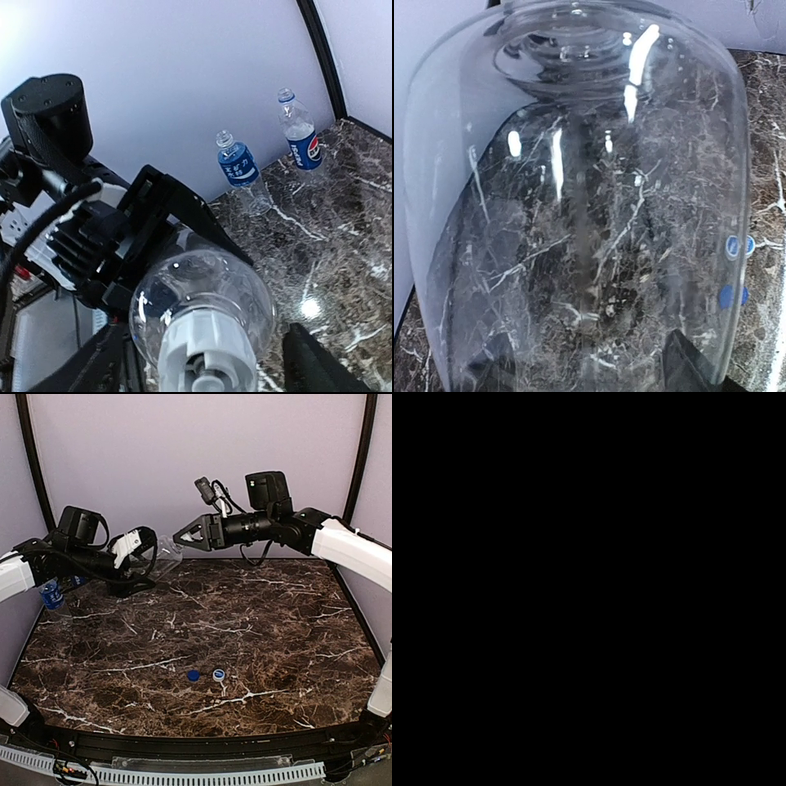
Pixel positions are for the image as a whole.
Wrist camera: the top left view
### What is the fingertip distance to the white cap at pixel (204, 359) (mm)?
24mm

